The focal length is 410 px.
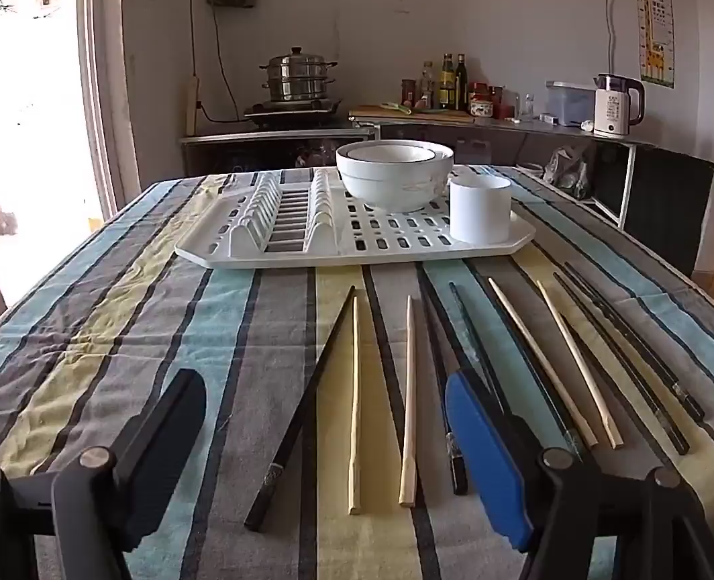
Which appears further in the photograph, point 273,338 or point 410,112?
point 410,112

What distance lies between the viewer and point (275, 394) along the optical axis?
24.5cm

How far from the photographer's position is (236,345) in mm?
288

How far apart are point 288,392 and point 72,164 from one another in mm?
1387

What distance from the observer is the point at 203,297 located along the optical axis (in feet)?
1.139

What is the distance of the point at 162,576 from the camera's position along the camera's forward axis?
132mm

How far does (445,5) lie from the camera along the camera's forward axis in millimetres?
1452

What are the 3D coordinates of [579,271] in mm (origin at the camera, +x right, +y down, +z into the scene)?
(232, -16, 385)

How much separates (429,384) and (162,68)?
1438mm

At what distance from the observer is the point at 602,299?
336 mm

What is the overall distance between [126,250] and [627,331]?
535 millimetres

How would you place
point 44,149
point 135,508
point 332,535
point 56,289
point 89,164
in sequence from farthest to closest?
point 44,149 > point 89,164 > point 56,289 > point 332,535 > point 135,508

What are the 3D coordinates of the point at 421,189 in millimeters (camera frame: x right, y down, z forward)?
(78, -118, 479)

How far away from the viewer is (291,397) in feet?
0.799

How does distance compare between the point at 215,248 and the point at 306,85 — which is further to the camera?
the point at 306,85

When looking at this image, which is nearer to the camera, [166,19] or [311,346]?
[311,346]

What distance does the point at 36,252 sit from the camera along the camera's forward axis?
2032 millimetres

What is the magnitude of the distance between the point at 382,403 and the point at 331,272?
0.577ft

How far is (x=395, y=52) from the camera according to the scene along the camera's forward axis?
1584 mm

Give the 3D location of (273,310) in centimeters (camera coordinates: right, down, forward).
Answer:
(-6.7, 1.7, 33.0)

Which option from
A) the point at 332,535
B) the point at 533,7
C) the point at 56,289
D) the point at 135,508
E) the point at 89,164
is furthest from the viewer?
the point at 533,7

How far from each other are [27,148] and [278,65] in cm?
198.7

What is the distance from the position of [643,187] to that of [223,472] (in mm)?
2018
